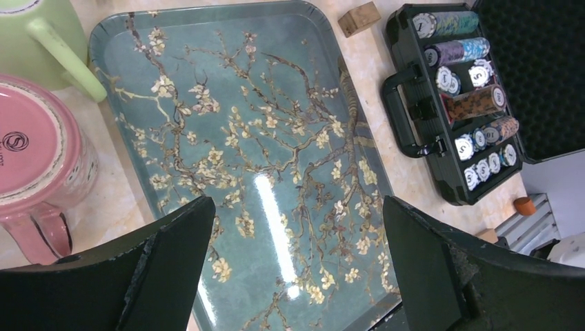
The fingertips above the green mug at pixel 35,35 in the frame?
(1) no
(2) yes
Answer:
1
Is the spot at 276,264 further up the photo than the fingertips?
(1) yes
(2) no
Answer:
2
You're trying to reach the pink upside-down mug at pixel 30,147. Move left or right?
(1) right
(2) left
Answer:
2
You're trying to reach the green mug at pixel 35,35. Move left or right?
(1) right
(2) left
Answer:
2
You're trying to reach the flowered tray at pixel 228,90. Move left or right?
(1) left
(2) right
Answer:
1
